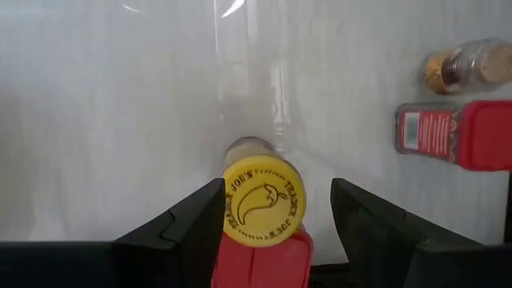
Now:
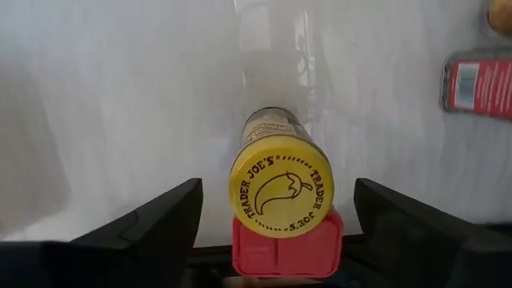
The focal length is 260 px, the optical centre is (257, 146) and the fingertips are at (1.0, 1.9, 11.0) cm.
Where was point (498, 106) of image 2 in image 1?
[435, 148]
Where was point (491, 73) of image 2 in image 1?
[428, 121]
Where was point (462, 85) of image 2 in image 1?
[408, 130]
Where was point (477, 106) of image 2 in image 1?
[420, 147]
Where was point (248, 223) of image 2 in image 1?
[232, 233]
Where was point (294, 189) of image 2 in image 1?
[271, 198]
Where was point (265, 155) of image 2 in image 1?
[245, 169]
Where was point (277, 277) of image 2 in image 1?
out of view
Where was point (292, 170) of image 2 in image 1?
[269, 182]
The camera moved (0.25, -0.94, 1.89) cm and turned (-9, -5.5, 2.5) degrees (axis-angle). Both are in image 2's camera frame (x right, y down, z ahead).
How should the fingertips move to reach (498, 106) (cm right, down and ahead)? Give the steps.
Match in image 1: (435, 148)
Lens distortion: small
Corrected for the turn = (435, 148) rotated by (9, 5.5, -2.5) degrees = (476, 96)
Shift in x = 476 - 498 = -22 px
Pixels from centre = 476 - 257 = 219 px
Depth = (focal length * move right - pixels from centre * move ahead) / shift = (260 * 0.25 - 219 * 1.89) / (-22) = (65 - 413.91) / (-22) = -348.91 / (-22) = 15.9 cm
Right of the camera ~ 14.9 cm
Down from the camera ~ -2.5 cm
From the fingertips = (right, down, depth) - fingertips = (14.9, -2.5, 15.9) - (1.0, 1.9, 11.0) = (13.9, -4.4, 4.9) cm
Between the fingers? no
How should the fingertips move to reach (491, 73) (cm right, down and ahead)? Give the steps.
Match in image 1: (428, 121)
Lens distortion: small
Corrected for the turn = (428, 121) rotated by (9, 5.5, -2.5) degrees = (470, 66)
Shift in x = 470 - 491 = -21 px
Pixels from centre = 470 - 257 = 213 px
Depth = (focal length * move right - pixels from centre * move ahead) / shift = (260 * 0.25 - 213 * 1.89) / (-21) = (65 - 402.57) / (-21) = -337.57 / (-21) = 16.1 cm
Right of the camera ~ 14.7 cm
Down from the camera ~ -4.6 cm
From the fingertips = (right, down, depth) - fingertips = (14.7, -4.6, 16.1) - (1.0, 1.9, 11.0) = (13.7, -6.5, 5.1) cm
Between the fingers? no
